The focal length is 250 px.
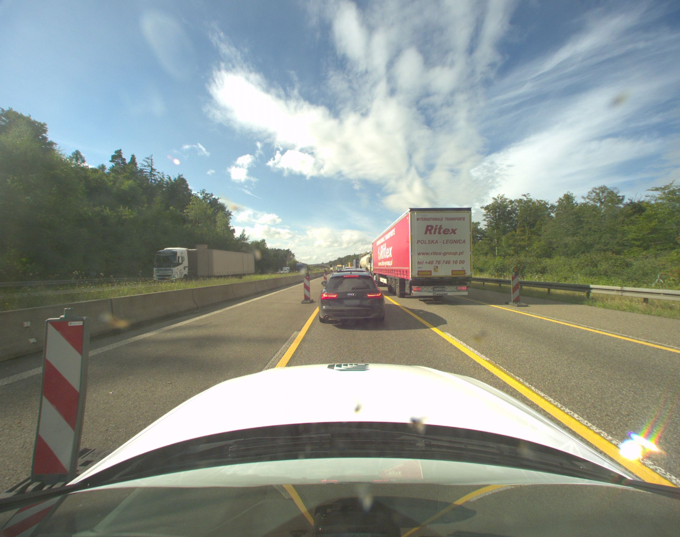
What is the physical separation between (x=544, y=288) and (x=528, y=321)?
421 inches

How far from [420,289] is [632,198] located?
100267mm

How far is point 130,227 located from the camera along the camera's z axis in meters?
34.5

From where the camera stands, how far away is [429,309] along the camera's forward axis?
31.4 feet

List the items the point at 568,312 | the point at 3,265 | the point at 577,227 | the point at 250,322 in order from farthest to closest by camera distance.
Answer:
1. the point at 577,227
2. the point at 3,265
3. the point at 568,312
4. the point at 250,322

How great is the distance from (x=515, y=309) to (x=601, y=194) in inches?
3720

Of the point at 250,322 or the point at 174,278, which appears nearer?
the point at 250,322

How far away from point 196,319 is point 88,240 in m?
32.0

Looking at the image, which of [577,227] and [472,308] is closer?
[472,308]

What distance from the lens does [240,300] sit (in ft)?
43.6

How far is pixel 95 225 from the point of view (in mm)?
28958

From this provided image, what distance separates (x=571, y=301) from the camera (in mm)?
10576

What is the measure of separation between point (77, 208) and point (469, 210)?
1414 inches

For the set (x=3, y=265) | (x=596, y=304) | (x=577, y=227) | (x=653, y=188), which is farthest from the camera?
(x=577, y=227)

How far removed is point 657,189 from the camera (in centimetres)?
3059

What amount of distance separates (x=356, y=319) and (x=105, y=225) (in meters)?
43.1

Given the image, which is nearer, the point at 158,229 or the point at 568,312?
the point at 568,312

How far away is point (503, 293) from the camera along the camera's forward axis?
14.3m

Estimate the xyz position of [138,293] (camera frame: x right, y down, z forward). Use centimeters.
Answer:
(-675, 84, 832)

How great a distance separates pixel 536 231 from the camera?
76.0 metres

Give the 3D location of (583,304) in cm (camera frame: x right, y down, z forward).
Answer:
(936, 144, 996)

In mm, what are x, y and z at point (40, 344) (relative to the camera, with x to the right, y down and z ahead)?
(-5969, 1505, 4987)

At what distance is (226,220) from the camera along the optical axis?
56.4 m
